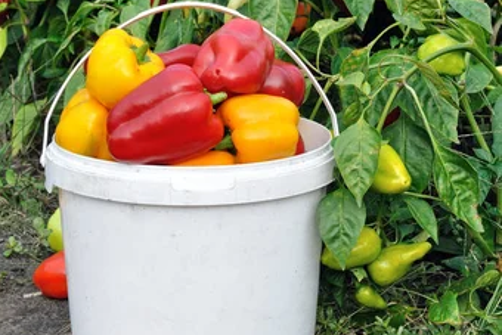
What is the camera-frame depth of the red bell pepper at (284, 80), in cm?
243.9
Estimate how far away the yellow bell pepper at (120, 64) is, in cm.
235.0
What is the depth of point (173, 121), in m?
2.254
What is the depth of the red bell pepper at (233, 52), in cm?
230.9
